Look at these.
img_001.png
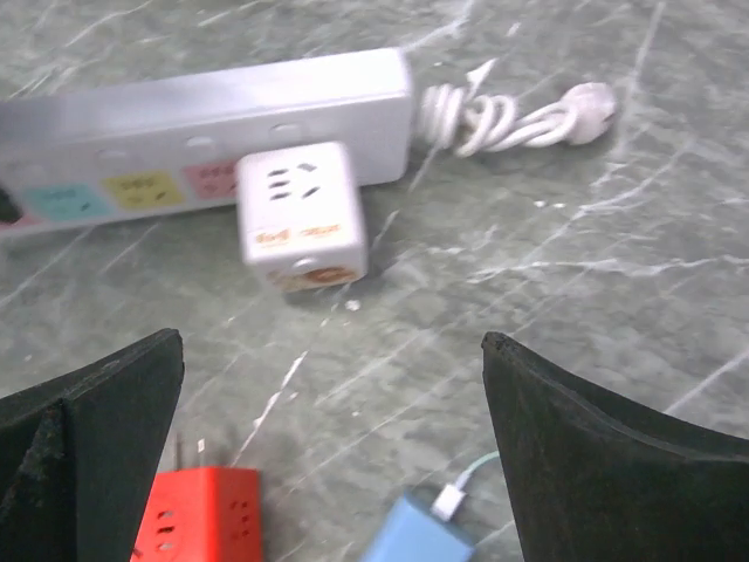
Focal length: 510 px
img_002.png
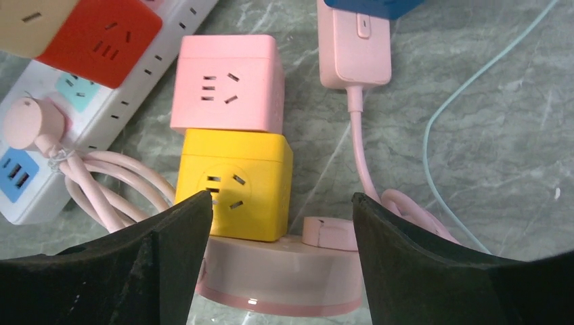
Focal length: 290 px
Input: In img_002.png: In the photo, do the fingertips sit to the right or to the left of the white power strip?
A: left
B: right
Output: B
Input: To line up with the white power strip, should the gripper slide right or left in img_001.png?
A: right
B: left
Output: B
